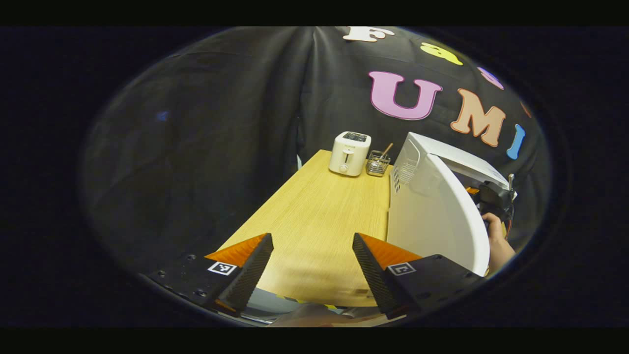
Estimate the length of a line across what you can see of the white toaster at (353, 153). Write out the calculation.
Physical size ≈ 12.2 cm
Opposite edges: (332, 149), (366, 157)
Size in the image = sqrt((366 - 332)^2 + (157 - 149)^2) = 35 px
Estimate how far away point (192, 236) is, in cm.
39.6
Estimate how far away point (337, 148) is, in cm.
51.3
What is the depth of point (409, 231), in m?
0.25
